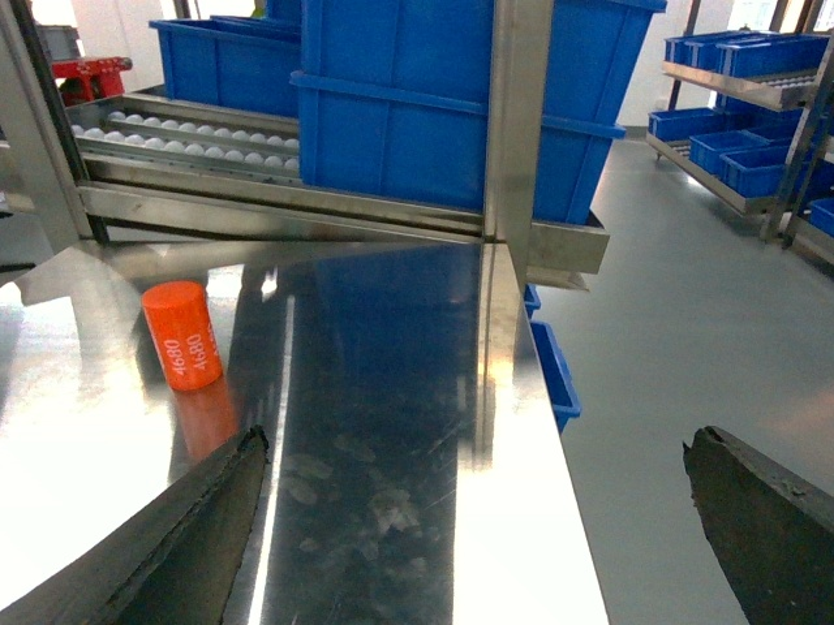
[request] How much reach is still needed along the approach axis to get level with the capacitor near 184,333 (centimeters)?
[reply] 27.9
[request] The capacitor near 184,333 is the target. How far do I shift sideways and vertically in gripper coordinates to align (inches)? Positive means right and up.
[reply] -8.2, -5.8
